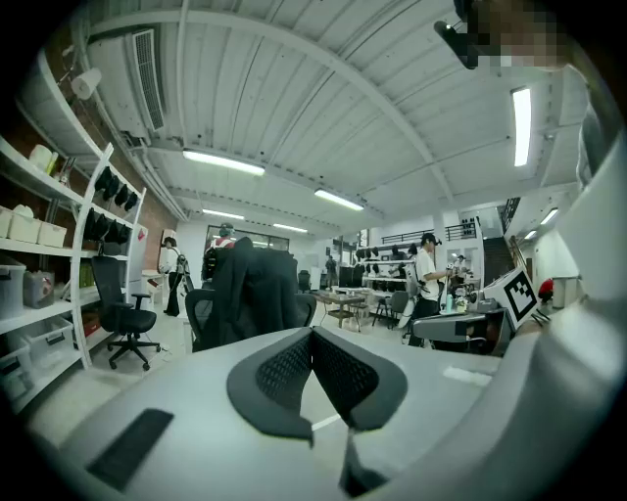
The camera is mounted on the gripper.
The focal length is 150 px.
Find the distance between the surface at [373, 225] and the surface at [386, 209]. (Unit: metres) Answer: 0.71 m
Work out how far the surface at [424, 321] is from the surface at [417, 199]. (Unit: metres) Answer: 4.00 m
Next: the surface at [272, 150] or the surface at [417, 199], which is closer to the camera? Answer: the surface at [272, 150]
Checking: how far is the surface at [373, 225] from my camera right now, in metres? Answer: 4.52 m
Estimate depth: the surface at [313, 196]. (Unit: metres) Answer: 3.61 m
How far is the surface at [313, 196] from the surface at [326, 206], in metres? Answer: 0.72 m
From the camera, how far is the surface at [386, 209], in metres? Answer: 3.93 m
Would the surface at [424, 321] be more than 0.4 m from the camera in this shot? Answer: no
